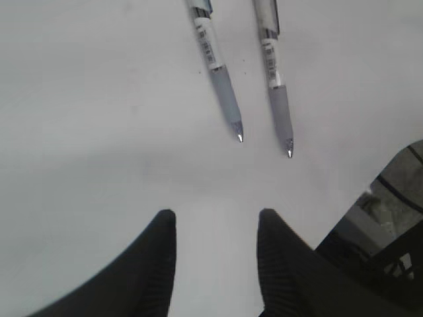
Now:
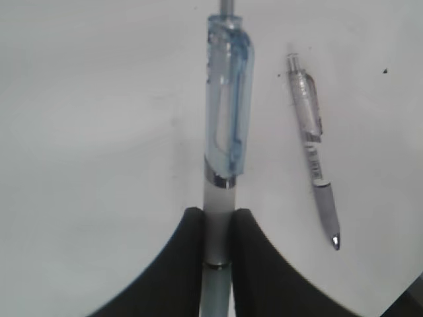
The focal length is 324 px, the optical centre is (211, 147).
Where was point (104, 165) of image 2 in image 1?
[44, 50]
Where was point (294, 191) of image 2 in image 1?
[251, 94]
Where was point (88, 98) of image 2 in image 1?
out of view
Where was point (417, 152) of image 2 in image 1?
[364, 61]
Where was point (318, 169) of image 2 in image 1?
[274, 68]
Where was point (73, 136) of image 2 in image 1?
[7, 12]
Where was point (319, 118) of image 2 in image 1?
[275, 15]
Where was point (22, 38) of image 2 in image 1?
out of view
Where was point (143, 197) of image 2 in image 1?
[90, 91]
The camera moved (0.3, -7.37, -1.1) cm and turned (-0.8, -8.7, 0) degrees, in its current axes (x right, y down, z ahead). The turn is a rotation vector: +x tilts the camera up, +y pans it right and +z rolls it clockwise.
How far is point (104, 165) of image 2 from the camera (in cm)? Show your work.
Match in image 1: (44, 50)
Lens distortion: small
Without the rotation = (44, 50) rotated by (0.8, 8.7, 0) degrees = (102, 51)
Shift in y = 51 - 165 = -114 px
Pixels from centre = 51 - 147 = -96 px
Depth = (focal length · move down - pixels from centre · move ahead) / shift = (324 · (-7.37) - (-96) · (-1.1)) / (-114) = (-2387.88 - 105.6) / (-114) = -2493.48 / (-114) = 21.9 cm
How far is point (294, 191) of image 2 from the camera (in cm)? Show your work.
Match in image 1: (251, 94)
Lens distortion: small
Without the rotation = (251, 94) rotated by (0.8, 8.7, 0) degrees = (302, 88)
Shift in y = 88 - 191 = -103 px
Pixels from centre = 88 - 147 = -59 px
Depth = (focal length · move down - pixels from centre · move ahead) / shift = (324 · (-7.37) - (-59) · (-1.1)) / (-103) = (-2387.88 - 64.9) / (-103) = -2452.78 / (-103) = 23.8 cm
